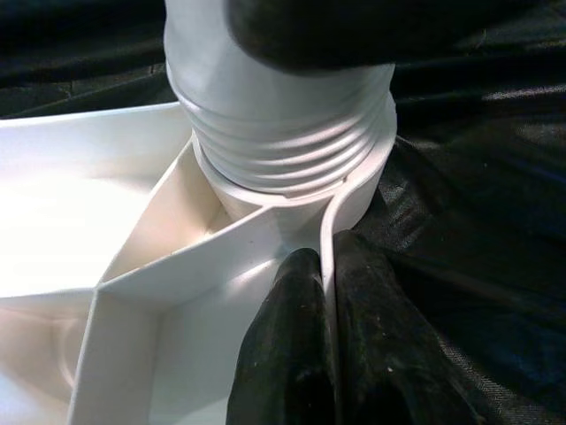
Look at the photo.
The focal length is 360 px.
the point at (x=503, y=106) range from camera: 13.7 cm
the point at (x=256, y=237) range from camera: 11.2 cm
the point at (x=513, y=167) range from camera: 12.8 cm
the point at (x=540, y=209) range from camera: 12.0 cm
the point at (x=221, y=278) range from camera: 13.4 cm
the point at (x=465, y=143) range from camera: 13.4 cm
